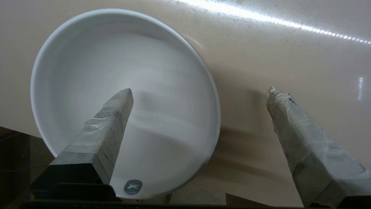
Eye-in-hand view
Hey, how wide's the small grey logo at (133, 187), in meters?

0.011 m

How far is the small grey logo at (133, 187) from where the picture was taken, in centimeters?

12.8 cm

